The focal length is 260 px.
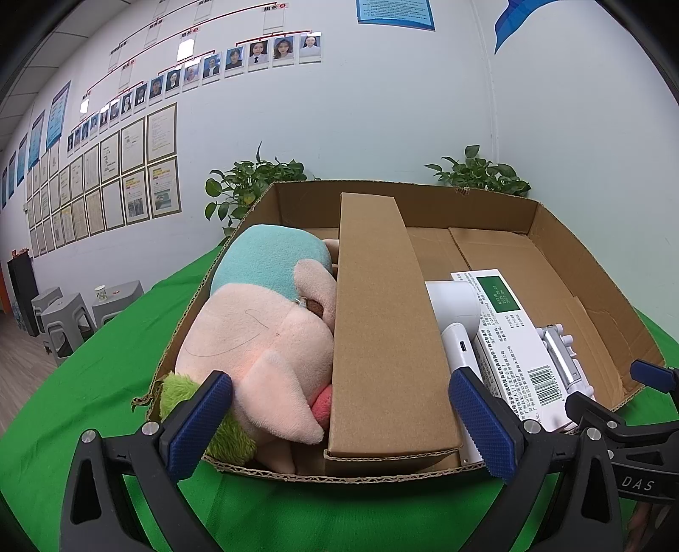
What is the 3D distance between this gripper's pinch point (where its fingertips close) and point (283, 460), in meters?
0.080

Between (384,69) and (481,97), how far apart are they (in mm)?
455

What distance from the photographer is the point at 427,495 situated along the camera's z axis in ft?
0.437

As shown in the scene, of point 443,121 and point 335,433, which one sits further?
point 443,121

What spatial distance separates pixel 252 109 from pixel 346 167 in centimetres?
48.8

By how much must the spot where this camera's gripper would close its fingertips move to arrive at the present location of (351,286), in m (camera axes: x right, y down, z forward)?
(0.009, -0.035, 0.032)

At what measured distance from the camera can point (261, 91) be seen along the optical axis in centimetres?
84.1

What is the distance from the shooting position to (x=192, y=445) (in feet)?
0.220

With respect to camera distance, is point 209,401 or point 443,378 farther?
point 443,378

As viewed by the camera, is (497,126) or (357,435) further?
(497,126)

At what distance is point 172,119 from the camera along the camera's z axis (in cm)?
84.3

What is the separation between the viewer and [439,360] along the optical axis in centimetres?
12.5

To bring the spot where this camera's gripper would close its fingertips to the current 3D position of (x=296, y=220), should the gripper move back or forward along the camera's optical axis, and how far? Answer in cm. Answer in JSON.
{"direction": "forward", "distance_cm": 28.2}

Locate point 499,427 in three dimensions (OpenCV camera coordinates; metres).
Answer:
(0.052, 0.045, 0.063)

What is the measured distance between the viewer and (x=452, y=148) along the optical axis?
3.111 ft

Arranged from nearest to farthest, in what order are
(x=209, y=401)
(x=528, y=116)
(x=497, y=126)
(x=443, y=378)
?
1. (x=209, y=401)
2. (x=443, y=378)
3. (x=528, y=116)
4. (x=497, y=126)

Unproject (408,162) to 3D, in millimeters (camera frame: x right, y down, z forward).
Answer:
(301, -530, 993)

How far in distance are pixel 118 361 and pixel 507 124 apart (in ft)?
4.555

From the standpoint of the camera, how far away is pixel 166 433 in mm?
61

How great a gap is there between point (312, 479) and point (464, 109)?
128.9 centimetres

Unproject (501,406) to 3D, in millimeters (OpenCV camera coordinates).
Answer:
(58, 42, 72)

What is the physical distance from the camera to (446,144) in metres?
0.941

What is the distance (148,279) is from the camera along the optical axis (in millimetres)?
1138

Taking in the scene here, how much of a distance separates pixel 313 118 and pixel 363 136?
223mm

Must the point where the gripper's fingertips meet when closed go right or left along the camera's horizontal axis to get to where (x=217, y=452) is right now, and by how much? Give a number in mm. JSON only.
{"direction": "left", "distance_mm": 64}

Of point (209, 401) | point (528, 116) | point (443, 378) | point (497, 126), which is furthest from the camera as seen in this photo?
point (497, 126)

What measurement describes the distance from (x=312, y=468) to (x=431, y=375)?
11.2 cm
